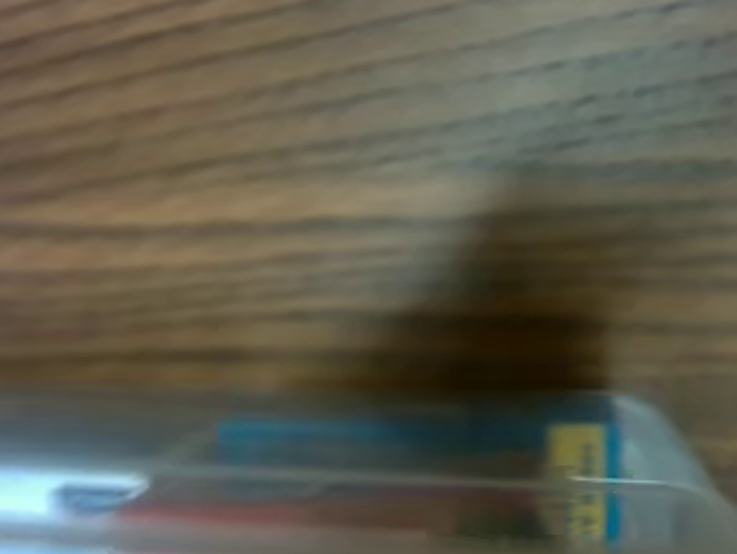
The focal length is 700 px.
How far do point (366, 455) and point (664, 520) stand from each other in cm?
7.1

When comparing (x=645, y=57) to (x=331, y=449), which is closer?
(x=645, y=57)

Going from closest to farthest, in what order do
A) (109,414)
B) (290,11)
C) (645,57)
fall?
(645,57) → (290,11) → (109,414)

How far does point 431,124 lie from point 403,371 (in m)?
0.058

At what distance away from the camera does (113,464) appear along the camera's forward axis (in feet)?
0.621

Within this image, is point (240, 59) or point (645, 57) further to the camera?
point (240, 59)

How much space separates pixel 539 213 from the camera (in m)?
0.157

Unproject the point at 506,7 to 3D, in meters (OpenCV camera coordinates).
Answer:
(0.031, -0.060, 0.155)

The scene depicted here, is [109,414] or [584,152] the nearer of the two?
[584,152]

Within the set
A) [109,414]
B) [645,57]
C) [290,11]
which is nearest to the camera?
[645,57]

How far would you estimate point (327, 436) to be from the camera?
171 mm

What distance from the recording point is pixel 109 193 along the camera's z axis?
0.184 meters

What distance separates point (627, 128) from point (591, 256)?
0.030 m

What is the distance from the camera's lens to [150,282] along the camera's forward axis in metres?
0.184

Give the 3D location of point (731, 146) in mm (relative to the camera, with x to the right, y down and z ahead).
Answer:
(80, -29, 144)

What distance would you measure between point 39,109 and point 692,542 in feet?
0.613

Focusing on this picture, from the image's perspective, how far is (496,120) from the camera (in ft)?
0.518

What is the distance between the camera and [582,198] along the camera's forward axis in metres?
0.154

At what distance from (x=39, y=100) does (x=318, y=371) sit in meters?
0.095

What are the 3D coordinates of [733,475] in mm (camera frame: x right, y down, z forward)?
(85, 46, 150)

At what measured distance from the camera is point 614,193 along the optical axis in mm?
152

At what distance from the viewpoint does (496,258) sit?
0.527ft

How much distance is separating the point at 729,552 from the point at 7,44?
0.211 metres
